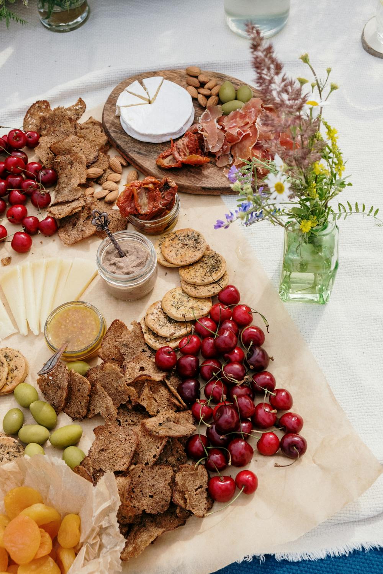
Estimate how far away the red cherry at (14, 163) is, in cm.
105.7
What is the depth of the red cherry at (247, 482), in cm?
85.5
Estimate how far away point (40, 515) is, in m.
0.794
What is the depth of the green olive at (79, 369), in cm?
92.3
